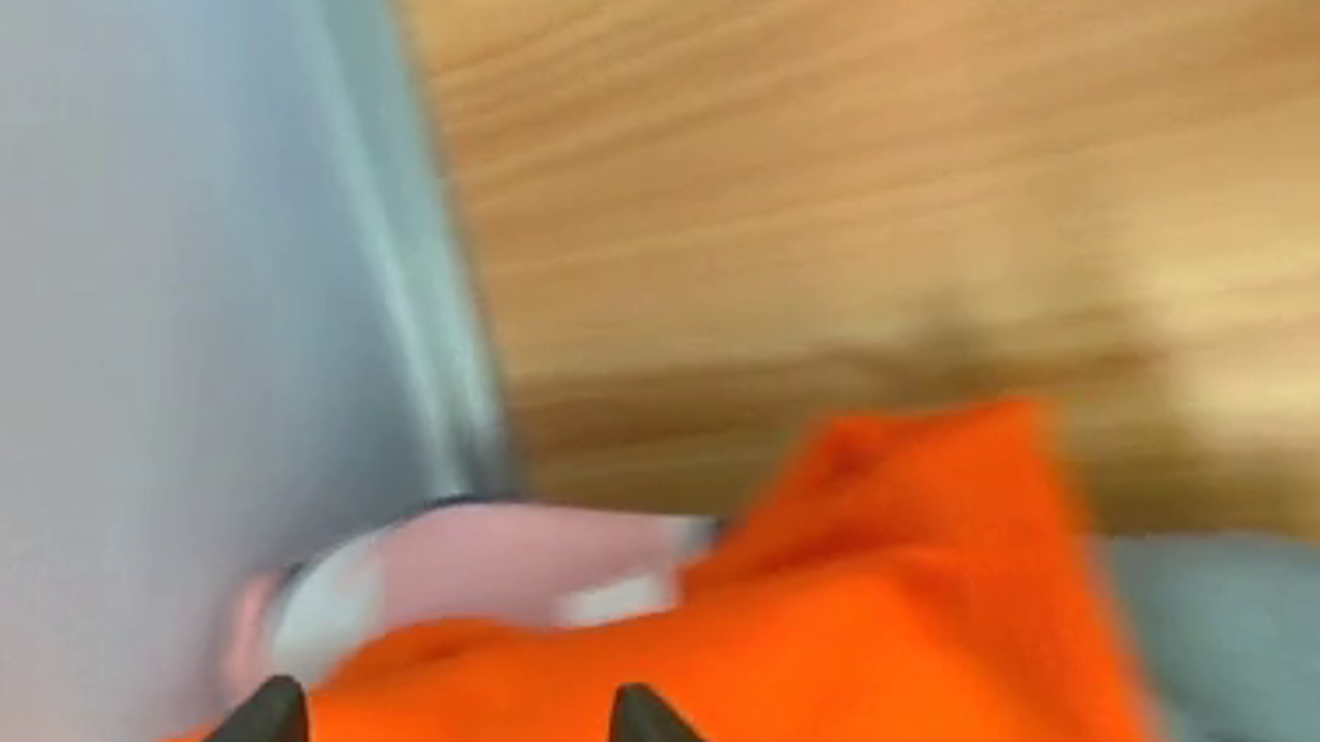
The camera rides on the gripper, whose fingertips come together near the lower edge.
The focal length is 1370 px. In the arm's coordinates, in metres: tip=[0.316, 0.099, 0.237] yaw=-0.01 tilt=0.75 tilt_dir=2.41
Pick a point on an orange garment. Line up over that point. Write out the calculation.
Orange garment: pixel (863, 729)
Spot straight below the gripper: (1011, 315)
Gap right in the image ≈ 0.013 m, after correcting for the viewing angle (in raw pixels, the point is left of the landing spot)
Gap up in the image ≈ -0.049 m
Image right, in the arm's axes = (cos(yaw), sin(yaw)) = (cos(-0.01), sin(-0.01)) = (1.000, -0.010)
Image up, in the arm's axes = (-sin(yaw), cos(yaw)) = (0.010, 1.000)
Move = gap right × image right + gap up × image up = 0.013 × (1.000, -0.010) + (-0.049) × (0.010, 1.000) = (0.013, -0.049) m
Target = tip + move = (0.316, 0.099) + (0.013, -0.049) = (0.329, 0.050) m
Length of the move = √(0.013² + (-0.049)²) = 0.051 m
Lined up already (within 0.02 m)? 0.051 ≥ 0.02, so no
